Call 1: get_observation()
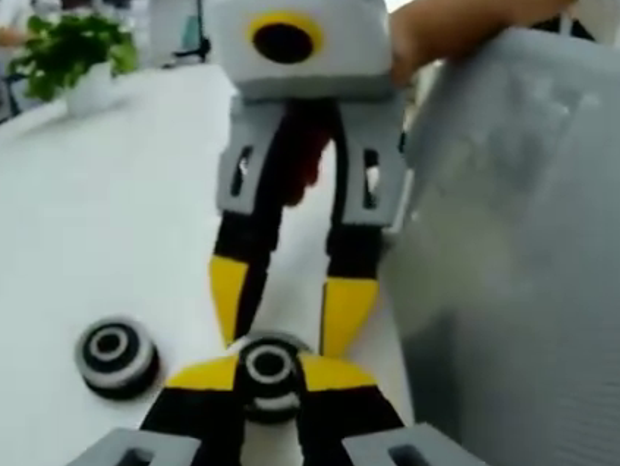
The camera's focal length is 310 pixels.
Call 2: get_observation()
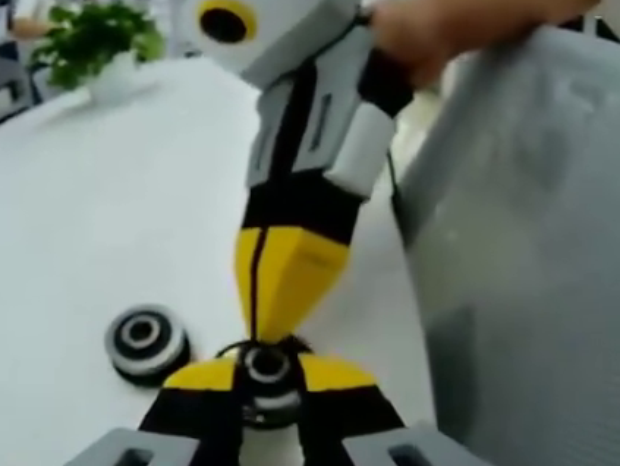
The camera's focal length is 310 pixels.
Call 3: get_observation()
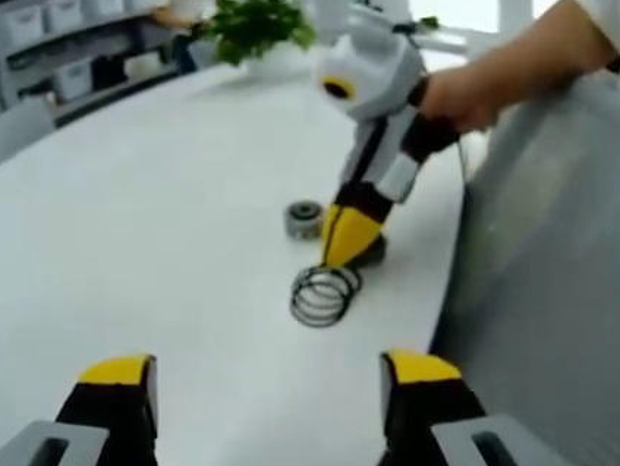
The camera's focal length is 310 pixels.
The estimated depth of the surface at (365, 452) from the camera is 14.9 cm.
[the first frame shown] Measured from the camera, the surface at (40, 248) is 19.4 cm away.
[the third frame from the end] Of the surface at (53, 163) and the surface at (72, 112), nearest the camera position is the surface at (53, 163).
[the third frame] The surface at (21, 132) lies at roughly 73.7 cm from the camera.
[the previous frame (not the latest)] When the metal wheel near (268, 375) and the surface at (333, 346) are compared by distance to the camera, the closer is the metal wheel near (268, 375).
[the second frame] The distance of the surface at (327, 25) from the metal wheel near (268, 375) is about 14.8 cm.
